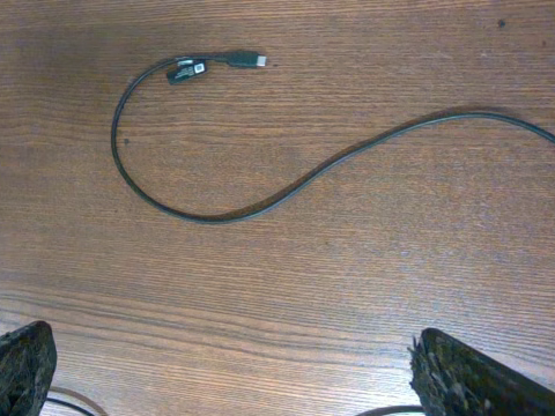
Could you work out the distance between the surface at <158, 354> and the surface at <493, 213>? I need it in mm.

279

Let me know the depth of the surface at <493, 213>. I need it in mm.

288

Which is closer to the camera if you compare the surface at <449, 359> and the surface at <361, 381>?

surface at <449, 359>

If you measured straight from the surface at <361, 381> to the surface at <449, 359> with a ruler, what would you get? I need it in mm.

228

